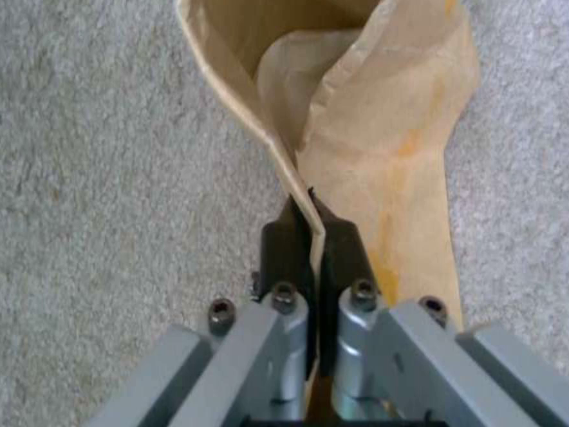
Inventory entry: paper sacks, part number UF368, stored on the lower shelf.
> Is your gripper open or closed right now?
It is closed, with its fingers pinched together around something thin.
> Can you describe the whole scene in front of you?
A gripper with black fingertips and grey metal links is pinching the edge of a brown paper item that looks like an open bag. The paper has some orange stains on it. Behind it is a speckled grey surface that looks like carpet.
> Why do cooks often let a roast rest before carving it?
Resting helps the meat hold on to its juices when it is cut.
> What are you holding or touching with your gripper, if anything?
The edge of a brown paper item
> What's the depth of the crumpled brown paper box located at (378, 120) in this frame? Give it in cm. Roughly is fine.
14 cm
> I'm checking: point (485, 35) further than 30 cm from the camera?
no
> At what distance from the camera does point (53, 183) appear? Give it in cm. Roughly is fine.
14 cm
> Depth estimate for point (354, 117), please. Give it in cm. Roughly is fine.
14 cm
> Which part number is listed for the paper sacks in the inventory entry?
UF368
